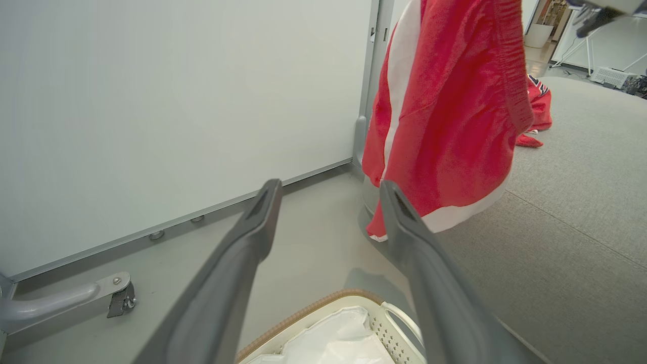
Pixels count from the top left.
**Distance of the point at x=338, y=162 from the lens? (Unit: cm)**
91.0 cm

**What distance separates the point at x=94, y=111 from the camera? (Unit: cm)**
43.7 cm

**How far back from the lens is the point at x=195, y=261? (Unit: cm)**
63.4 cm

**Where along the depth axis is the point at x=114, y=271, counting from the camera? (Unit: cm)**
60.0 cm

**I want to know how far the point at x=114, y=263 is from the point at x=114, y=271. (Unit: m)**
0.023 m

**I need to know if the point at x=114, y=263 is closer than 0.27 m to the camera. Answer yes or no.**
No

